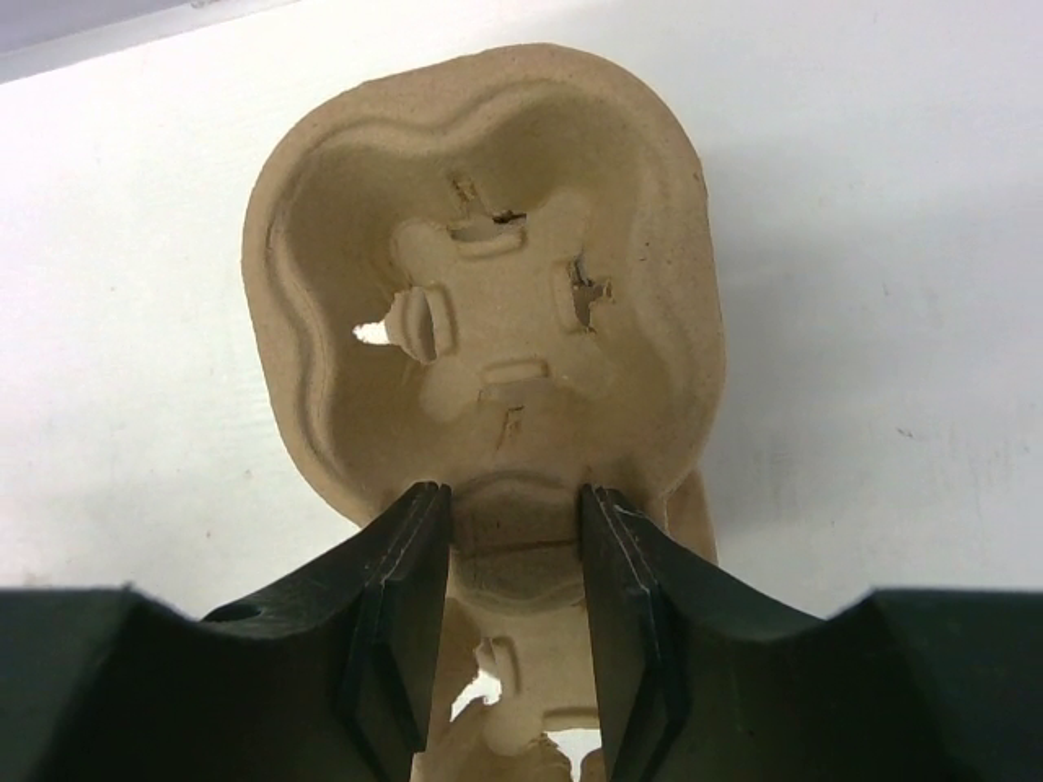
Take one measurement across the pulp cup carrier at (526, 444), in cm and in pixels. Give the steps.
Actual size ≈ 18.9 cm
Endpoints: (431, 66), (597, 727)
Size in pixels = √((597 − 431)² + (727 − 66)²) = 682 px
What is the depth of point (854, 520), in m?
0.28
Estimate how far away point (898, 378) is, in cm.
27.5
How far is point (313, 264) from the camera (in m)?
0.16
